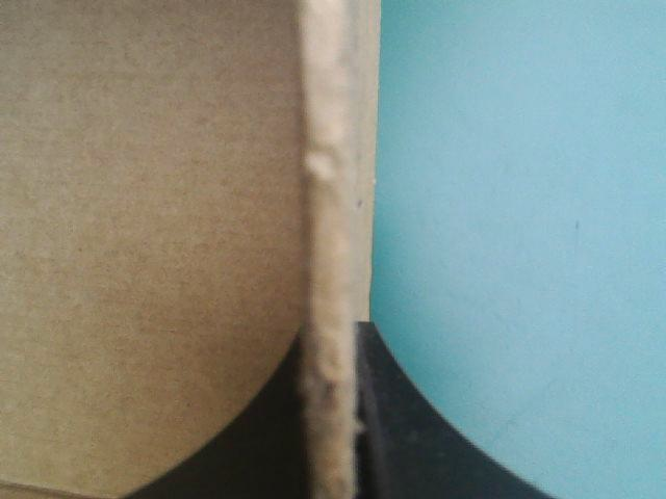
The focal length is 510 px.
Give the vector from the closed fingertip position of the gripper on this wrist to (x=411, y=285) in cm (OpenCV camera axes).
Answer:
(4.4, 0.2, 17.2)

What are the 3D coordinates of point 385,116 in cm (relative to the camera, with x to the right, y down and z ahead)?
(3.1, -6.3, 30.0)

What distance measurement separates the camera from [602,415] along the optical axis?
0.276 m

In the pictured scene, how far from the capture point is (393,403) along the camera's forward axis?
8.5cm

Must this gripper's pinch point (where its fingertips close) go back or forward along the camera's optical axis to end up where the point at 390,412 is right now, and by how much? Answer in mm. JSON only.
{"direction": "back", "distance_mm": 40}

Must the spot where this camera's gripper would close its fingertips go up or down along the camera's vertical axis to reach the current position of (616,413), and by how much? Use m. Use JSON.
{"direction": "down", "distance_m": 0.068}

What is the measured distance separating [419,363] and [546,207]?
0.112 meters

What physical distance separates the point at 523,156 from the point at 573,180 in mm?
29

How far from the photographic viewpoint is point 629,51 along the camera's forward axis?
0.918 feet

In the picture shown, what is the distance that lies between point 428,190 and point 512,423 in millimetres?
136

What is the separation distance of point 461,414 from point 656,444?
3.94 inches

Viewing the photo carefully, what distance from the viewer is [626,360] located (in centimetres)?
27.6

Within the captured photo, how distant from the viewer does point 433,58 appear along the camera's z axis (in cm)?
29.5

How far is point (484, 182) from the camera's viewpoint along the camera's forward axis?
29.1cm

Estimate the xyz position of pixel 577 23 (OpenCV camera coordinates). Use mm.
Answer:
(134, -110, 283)

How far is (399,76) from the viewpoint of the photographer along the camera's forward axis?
0.298 m

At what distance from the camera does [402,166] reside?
298 mm

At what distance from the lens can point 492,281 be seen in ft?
0.946

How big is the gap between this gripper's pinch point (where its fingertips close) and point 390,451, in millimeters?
52

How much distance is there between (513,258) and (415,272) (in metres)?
0.054

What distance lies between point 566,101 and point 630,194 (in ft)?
0.200

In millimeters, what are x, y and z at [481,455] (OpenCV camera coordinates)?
(20, 31, 70)
